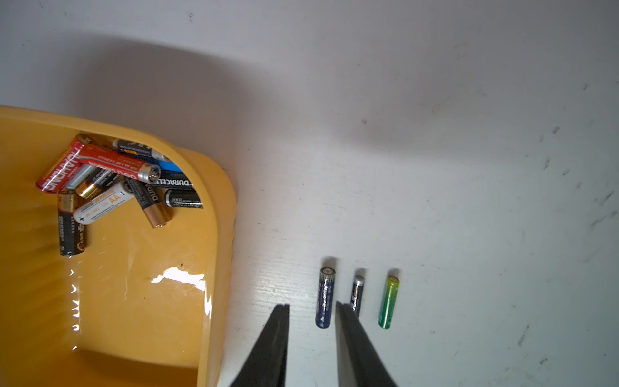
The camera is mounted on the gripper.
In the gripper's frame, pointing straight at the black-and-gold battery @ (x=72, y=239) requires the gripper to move down.
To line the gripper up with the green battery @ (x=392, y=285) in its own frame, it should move 6.9 cm to the right and 5.9 cm down.
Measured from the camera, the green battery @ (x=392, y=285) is 18.3 cm away.
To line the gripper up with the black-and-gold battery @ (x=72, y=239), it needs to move 19.3 cm to the left.
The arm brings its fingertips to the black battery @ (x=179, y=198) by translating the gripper 10.0 cm to the left, 1.0 cm up and 8.3 cm forward.
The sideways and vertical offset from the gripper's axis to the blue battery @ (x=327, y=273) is 1.5 cm to the right and 4.8 cm down.
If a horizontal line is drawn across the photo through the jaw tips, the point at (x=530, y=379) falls below it.
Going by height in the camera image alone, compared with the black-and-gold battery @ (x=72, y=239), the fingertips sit lower.
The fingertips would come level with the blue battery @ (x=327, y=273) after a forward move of 7.1 cm.
